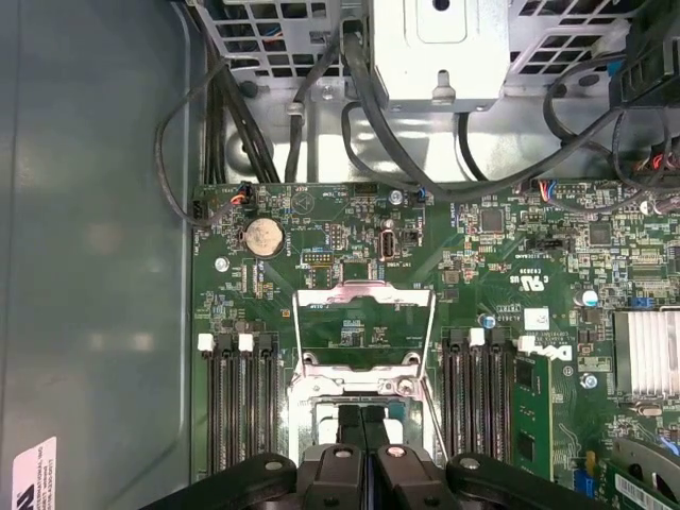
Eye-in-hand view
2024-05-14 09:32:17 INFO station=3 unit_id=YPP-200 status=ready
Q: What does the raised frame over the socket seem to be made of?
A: Shiny metal
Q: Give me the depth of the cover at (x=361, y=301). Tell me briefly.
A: About 22.8 centimetres from the camera.
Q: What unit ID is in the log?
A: The unit ID in the log is YPP-200.
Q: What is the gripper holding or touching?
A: Its closed black fingers are over the CPU socket area, but it's unclear whether they are holding or touching anything.
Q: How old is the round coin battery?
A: Can't tell from the photo
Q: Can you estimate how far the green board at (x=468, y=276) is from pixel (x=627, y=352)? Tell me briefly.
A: They're about 8.7 centimetres apart.
